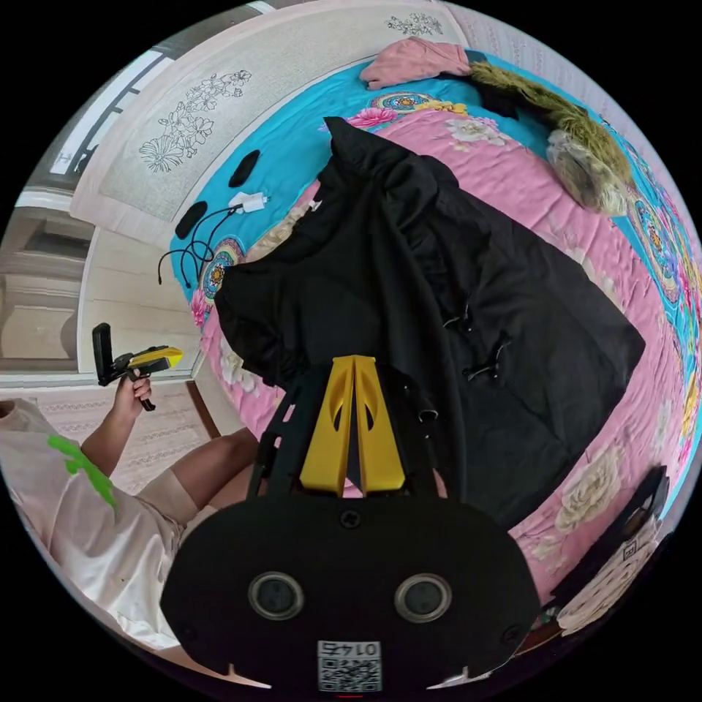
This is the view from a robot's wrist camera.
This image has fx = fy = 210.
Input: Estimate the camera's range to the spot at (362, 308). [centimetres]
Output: 27.1 centimetres.
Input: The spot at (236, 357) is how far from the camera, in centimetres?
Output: 37.1 centimetres.
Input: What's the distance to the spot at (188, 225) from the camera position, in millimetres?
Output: 465 millimetres.
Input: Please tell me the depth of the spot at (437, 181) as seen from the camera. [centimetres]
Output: 22.9 centimetres.
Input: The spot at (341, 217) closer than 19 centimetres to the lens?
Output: No.
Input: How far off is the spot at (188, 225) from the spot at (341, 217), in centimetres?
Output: 57.9 centimetres.
